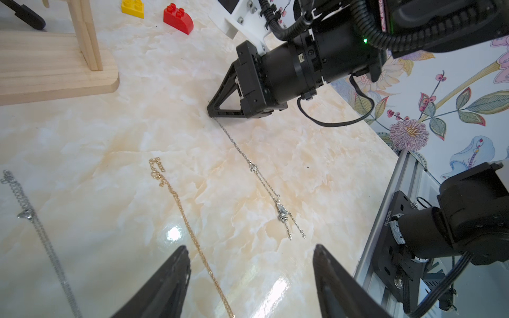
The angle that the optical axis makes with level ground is 49 deg.
